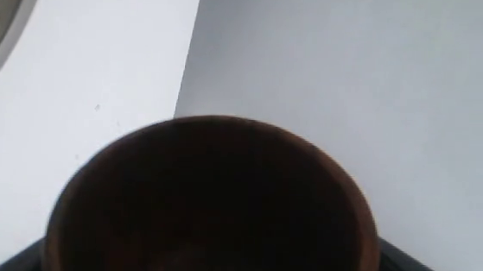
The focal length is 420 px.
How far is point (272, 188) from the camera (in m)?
0.12
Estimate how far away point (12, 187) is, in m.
0.28
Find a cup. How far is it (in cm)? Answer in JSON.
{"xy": [211, 253], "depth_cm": 14.1}
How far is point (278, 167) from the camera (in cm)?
11.8
